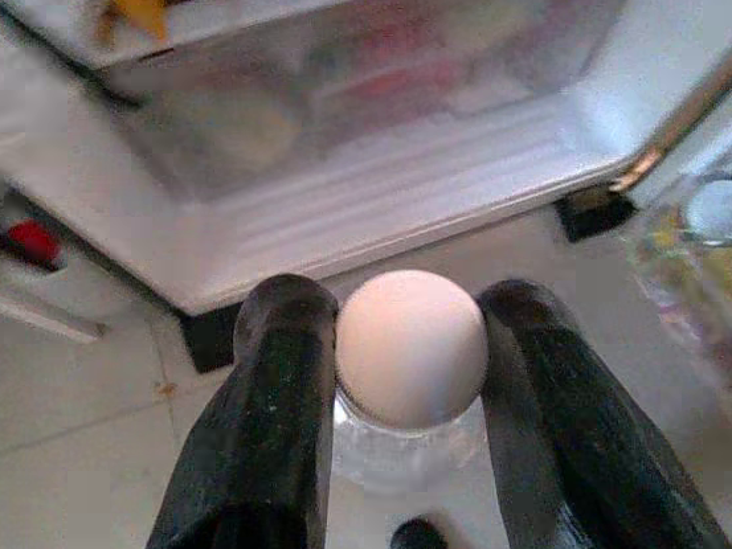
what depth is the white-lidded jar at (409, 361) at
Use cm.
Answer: 8.7
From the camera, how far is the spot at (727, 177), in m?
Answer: 0.552
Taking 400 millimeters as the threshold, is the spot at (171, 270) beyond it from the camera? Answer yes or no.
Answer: Yes.
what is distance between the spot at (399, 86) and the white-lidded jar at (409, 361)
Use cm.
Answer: 54.3
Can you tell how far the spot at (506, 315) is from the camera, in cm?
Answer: 8.5
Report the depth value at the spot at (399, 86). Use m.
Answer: 0.584
